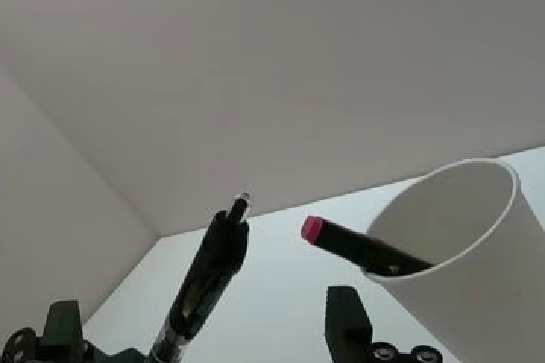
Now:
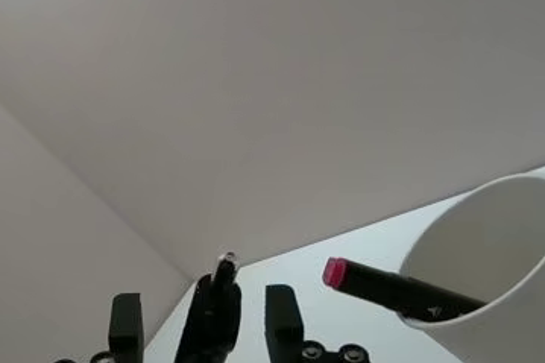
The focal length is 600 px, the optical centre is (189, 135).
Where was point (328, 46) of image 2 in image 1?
[319, 25]
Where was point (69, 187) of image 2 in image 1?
[52, 136]
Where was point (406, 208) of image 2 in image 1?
[373, 183]
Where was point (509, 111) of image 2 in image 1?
[477, 102]
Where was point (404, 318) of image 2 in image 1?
[366, 272]
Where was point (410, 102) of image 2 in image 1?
[388, 85]
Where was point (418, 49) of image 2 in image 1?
[401, 36]
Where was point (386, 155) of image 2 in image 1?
[360, 132]
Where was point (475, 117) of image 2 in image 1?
[446, 105]
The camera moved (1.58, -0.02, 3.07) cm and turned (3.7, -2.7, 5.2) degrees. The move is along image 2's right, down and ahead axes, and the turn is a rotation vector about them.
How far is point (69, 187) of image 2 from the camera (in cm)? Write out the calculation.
In image 1: (52, 136)
Lens distortion: small
Corrected for the turn = (52, 136) rotated by (-3.7, 2.7, -5.2) degrees = (83, 186)
Parallax in x = 83 - 69 = 14 px
Pixels from centre = 83 - 189 = -106 px
Depth = (focal length · move right - pixels from centre · move ahead) / parallax = (600 · 1.58 - (-106) · 3.07) / 14 = (948 - (-325.42)) / 14 = 1273.42 / 14 = 91.0 cm
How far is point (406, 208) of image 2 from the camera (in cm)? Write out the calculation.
In image 1: (373, 183)
Lens distortion: small
Corrected for the turn = (373, 183) rotated by (-3.7, 2.7, -5.2) degrees = (411, 205)
Parallax in x = 411 - 406 = 5 px, too small to triangulate
Depth by eye ≈ 59.5 cm
